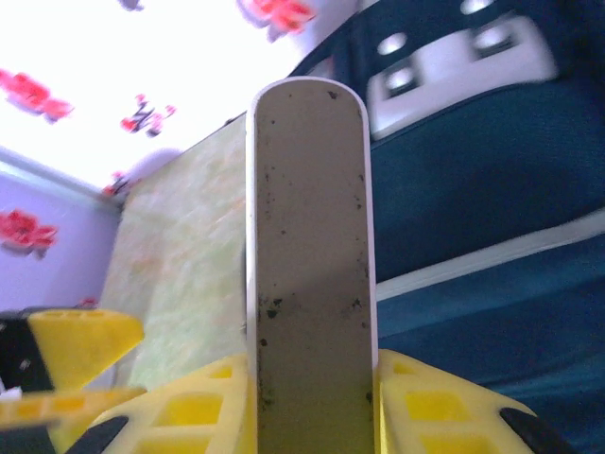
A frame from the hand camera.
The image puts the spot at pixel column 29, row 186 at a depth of 73.7 centimetres.
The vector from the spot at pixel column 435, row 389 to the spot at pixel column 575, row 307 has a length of 12.2 centimetres.
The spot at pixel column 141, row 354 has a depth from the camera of 53.9 centimetres.
